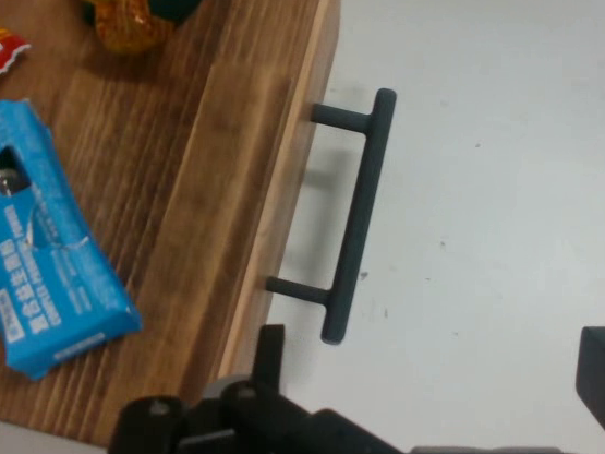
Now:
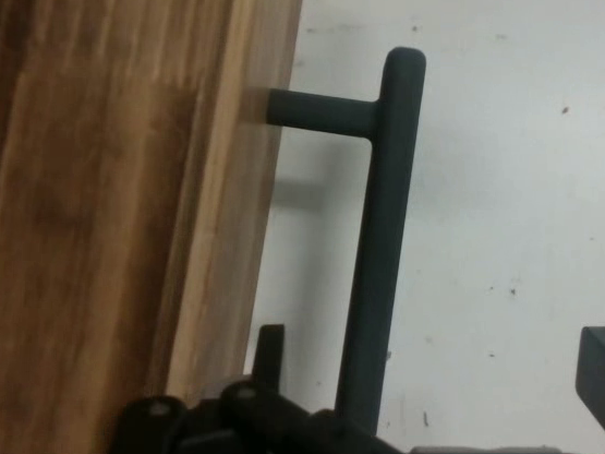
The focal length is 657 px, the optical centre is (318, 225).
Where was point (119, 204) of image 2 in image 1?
[252, 123]
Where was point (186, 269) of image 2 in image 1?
[278, 156]
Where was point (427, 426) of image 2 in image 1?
[386, 317]
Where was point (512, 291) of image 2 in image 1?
[442, 243]
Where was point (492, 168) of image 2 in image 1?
[434, 173]
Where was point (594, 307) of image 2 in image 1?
[490, 256]
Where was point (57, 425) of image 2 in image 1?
[217, 211]
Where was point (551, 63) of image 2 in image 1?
[471, 119]
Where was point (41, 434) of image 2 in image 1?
[210, 214]
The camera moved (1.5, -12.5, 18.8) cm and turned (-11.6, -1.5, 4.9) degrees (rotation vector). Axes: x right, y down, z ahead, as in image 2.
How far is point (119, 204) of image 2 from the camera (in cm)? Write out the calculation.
Match in image 1: (252, 123)
Lens distortion: small
Without the rotation = (252, 123) rotated by (11.6, 1.5, -4.9) degrees = (252, -13)
Disparity in y = -13 - 204 = -217 px
Pixels from centre = -13 - 225 = -238 px
Depth = (focal length · move down - pixels from centre · move ahead) / disparity = (657 · (-12.5) - (-238) · 18.8) / (-217) = (-8212.5 - (-4474.4)) / (-217) = -3738.1 / (-217) = 17.2 cm
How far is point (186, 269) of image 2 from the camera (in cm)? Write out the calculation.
Match in image 1: (278, 156)
Lens distortion: small
Without the rotation = (278, 156) rotated by (11.6, 1.5, -4.9) degrees = (282, 20)
Disparity in y = 20 - 269 = -249 px
Pixels from centre = 20 - 225 = -205 px
Depth = (focal length · move down - pixels from centre · move ahead) / disparity = (657 · (-12.5) - (-205) · 18.8) / (-249) = (-8212.5 - (-3854)) / (-249) = -4358.5 / (-249) = 17.5 cm
